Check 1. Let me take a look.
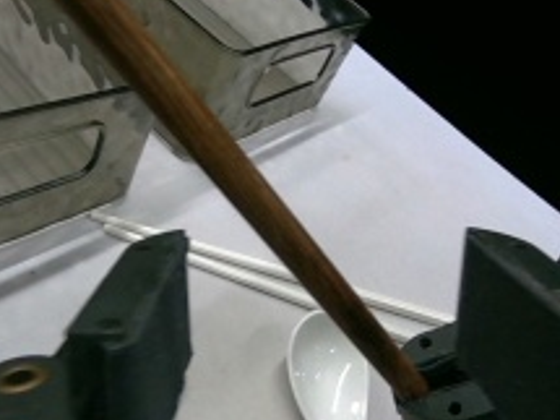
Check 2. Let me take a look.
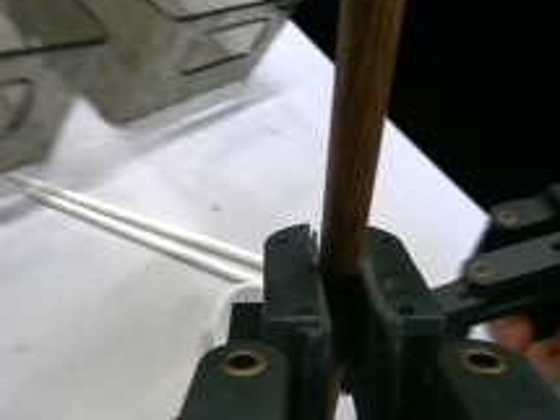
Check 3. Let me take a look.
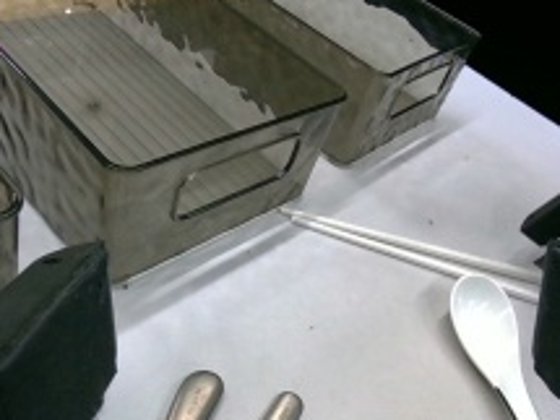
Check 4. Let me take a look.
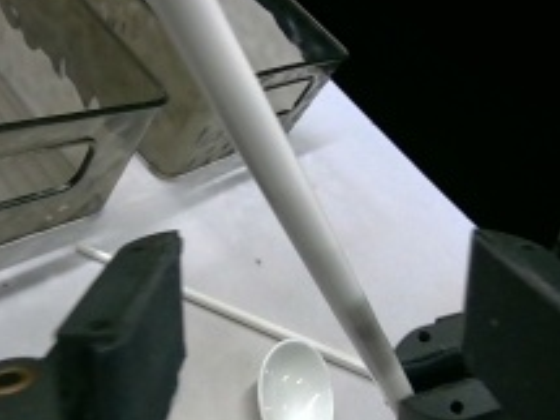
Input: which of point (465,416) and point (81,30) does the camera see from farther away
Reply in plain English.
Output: Between point (465,416) and point (81,30), the more distant from the lens is point (81,30).
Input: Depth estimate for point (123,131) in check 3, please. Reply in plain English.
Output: The picture puts point (123,131) in check 3 at a depth of 0.360 m.
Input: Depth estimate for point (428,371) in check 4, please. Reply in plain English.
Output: The depth at point (428,371) in check 4 is 0.134 m.
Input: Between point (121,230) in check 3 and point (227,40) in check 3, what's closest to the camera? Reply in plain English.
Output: The nearer to the camera, of point (121,230) in check 3 and point (227,40) in check 3, is point (121,230) in check 3.
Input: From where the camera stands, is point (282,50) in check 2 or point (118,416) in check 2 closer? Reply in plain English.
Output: Weighing point (282,50) in check 2 against point (118,416) in check 2 for camera distance, the nearer is point (118,416) in check 2.
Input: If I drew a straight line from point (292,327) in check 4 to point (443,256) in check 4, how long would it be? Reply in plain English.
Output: Measured in 3D, the distance from point (292,327) in check 4 to point (443,256) in check 4 is 0.191 m.
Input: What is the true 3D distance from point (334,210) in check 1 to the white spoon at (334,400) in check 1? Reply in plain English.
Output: Point (334,210) in check 1 and the white spoon at (334,400) in check 1 sit about 0.138 m from each other.
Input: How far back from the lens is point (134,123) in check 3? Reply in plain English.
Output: The depth of point (134,123) in check 3 is 0.368 m.
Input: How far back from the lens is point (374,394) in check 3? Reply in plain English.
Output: From the lens, point (374,394) in check 3 is about 0.272 m away.
